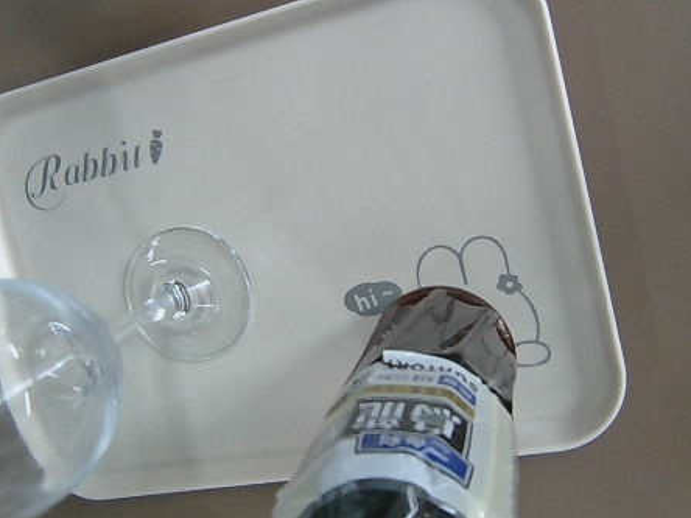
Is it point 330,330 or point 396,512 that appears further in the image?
point 330,330

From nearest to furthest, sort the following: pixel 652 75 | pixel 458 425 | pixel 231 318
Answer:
pixel 458 425 → pixel 652 75 → pixel 231 318

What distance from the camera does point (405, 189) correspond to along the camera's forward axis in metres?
0.332

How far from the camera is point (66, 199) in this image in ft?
1.231

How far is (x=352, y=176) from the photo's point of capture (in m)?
0.337

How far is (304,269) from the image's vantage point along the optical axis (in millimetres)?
351

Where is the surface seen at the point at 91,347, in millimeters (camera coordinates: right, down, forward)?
(-82, 28, 230)

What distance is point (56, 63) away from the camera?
36.2cm

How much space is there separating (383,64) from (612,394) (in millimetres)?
178

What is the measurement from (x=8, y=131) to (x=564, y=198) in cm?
28.4

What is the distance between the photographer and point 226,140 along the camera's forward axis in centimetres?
34.8

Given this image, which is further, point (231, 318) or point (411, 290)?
point (231, 318)

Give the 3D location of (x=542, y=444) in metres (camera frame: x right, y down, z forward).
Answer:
(0.089, 0.084, 0.336)

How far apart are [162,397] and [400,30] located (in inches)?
8.81

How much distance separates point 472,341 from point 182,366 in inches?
7.30

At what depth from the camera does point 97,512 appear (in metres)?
0.411

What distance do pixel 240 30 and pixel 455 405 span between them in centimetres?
22.0

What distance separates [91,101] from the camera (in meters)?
0.361

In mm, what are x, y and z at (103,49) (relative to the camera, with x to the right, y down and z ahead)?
(-122, -106, 355)

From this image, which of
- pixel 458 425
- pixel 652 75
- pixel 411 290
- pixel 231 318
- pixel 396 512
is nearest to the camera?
pixel 396 512

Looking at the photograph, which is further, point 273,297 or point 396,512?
point 273,297

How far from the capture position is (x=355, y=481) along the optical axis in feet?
0.510

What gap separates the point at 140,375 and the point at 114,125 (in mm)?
133
